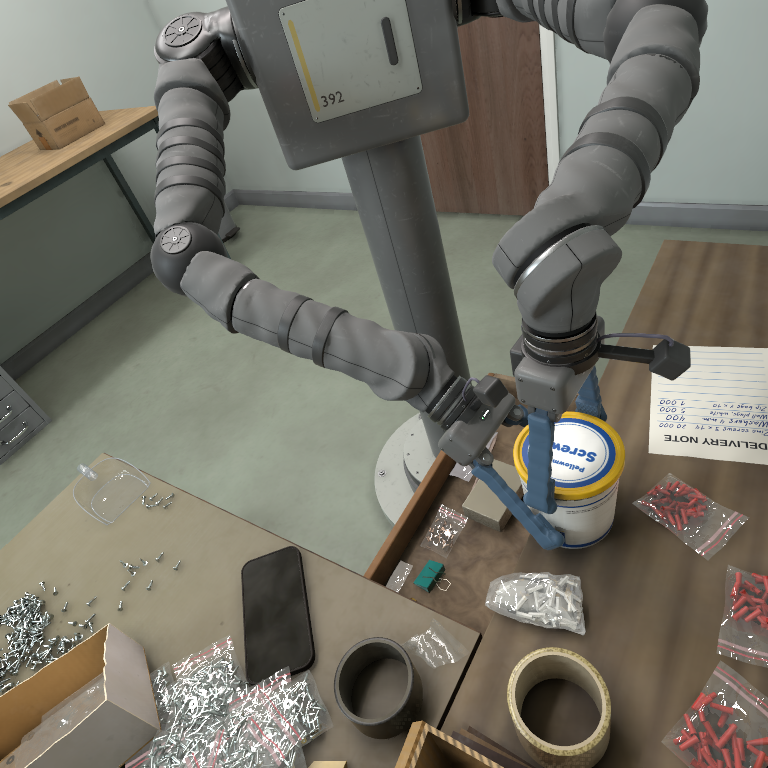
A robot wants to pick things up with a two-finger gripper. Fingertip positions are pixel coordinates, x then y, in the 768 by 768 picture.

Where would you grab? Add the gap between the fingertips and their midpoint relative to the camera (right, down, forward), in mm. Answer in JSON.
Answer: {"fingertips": [[654, 480], [696, 535]], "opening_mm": 80, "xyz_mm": [339, 143, 660]}

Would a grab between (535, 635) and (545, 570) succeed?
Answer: Yes

